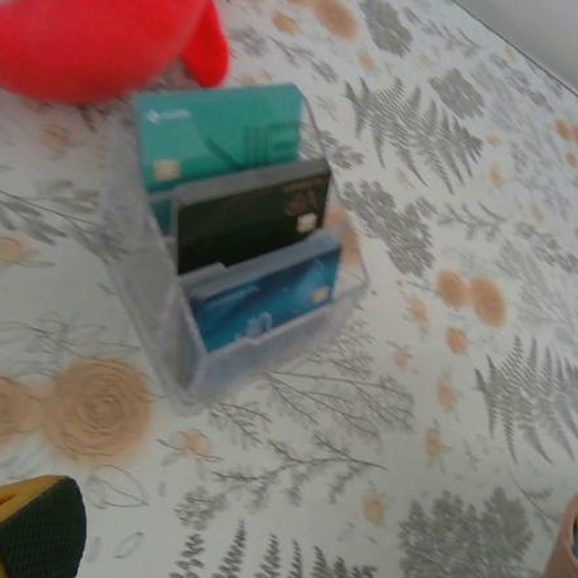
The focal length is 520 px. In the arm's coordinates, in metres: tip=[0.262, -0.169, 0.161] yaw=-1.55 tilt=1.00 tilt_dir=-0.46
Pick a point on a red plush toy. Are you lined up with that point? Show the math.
Red plush toy: at (62, 44)
Going straight down, the gripper lands at: (111, 516)
Error right in the image ~ -0.059 m
Error up in the image ~ 0.184 m
Image right, in the arm's axes = (cos(yaw), sin(yaw)) = (cos(-1.55), sin(-1.55)) = (0.021, -1.000)
Image up, in the arm's axes = (-sin(yaw), cos(yaw)) = (1.000, 0.021)
Move = error right * image right + error up * image up = -0.059 * (0.021, -1.000) + 0.184 * (1.000, 0.021) = (0.183, 0.063) m
Goal = tip + move = (0.262, -0.169) + (0.183, 0.063) = (0.445, -0.106) m
Distance to move = sqrt(0.183**2 + 0.063**2) = 0.194 m
Lined up (within 0.02 m)? 0.194 >= 0.02, so no
